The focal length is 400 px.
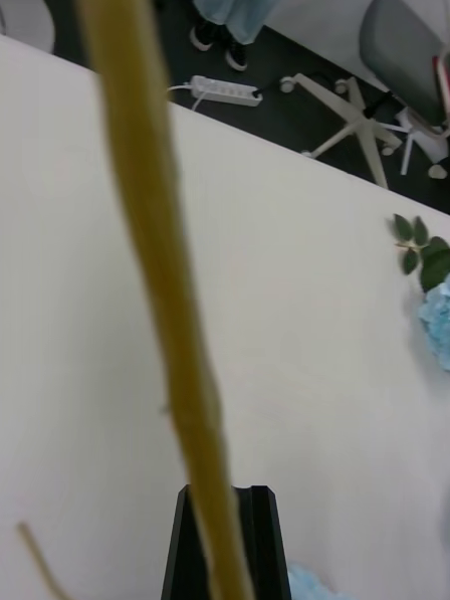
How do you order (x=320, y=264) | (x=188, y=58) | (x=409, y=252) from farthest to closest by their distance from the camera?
(x=188, y=58)
(x=409, y=252)
(x=320, y=264)

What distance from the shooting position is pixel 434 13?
180.1 centimetres

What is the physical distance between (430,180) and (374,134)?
0.545 metres

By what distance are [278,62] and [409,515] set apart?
1.965 metres

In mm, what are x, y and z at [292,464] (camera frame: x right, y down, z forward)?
(64, 157, 372)

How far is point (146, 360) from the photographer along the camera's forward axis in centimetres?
33.6

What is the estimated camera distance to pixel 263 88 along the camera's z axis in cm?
172.5

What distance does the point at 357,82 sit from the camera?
209.3cm

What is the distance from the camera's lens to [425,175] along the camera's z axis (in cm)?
219.6

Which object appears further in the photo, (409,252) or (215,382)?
(409,252)

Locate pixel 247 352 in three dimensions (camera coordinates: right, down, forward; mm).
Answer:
(22, 51, 388)

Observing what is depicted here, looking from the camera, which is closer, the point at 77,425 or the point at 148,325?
the point at 77,425

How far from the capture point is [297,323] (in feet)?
1.411

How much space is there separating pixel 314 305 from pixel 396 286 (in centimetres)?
15.8

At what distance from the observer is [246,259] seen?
42.4 cm

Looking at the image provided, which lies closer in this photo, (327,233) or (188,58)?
(327,233)

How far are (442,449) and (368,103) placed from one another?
6.845 ft

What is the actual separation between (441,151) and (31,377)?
2.556 metres

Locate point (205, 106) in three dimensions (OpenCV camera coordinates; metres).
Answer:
(-0.076, -0.754, 1.522)

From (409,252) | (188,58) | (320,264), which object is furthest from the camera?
(188,58)

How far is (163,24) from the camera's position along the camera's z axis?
1540 millimetres

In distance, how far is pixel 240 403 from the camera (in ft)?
1.202

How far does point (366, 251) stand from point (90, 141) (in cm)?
36.3
